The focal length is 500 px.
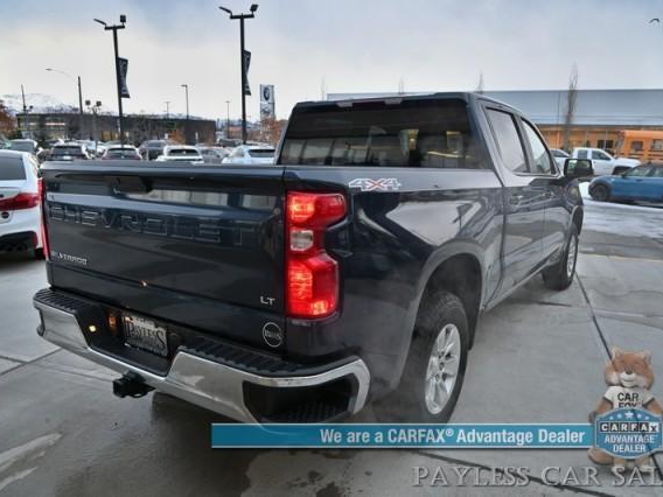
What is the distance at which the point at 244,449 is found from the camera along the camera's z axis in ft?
8.91

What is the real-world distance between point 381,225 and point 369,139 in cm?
196

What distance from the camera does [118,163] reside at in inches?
97.0

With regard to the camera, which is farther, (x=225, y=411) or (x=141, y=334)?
(x=141, y=334)

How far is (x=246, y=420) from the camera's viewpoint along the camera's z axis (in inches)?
78.2

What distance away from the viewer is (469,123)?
3.48 m

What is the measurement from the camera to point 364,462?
2.62 metres

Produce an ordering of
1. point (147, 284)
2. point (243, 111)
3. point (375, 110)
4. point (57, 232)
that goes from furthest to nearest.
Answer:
point (243, 111) > point (375, 110) > point (57, 232) > point (147, 284)

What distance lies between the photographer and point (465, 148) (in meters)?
3.53

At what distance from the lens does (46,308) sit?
2677mm

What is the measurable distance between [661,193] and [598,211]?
2.71 m

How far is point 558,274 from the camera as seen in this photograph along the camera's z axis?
557 centimetres

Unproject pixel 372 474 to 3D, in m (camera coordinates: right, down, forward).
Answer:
(0.21, 1.14, 2.53)

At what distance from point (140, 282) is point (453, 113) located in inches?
95.1

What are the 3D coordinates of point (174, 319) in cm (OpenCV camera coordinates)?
(-72, 32, 227)

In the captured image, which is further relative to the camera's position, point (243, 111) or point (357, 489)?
point (243, 111)

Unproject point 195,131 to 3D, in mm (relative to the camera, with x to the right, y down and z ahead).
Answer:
(-20364, -17561, 74389)

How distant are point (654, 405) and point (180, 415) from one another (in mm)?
2648

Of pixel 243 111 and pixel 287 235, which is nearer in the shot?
pixel 287 235

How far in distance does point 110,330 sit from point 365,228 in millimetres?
1513

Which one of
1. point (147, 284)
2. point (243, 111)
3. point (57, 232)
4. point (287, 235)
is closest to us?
point (287, 235)

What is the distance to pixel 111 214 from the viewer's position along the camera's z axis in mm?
2439

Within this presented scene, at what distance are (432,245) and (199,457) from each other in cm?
166
